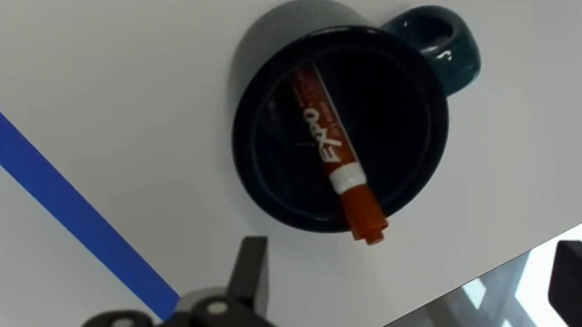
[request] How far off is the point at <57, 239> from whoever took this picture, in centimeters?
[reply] Roughly 34.7 cm
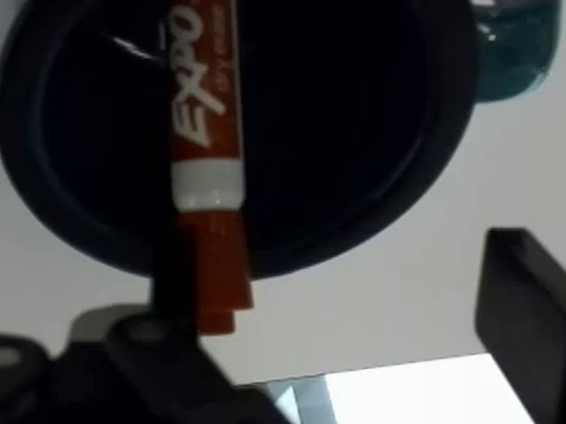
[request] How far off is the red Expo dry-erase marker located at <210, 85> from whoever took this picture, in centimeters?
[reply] Roughly 20.5 cm
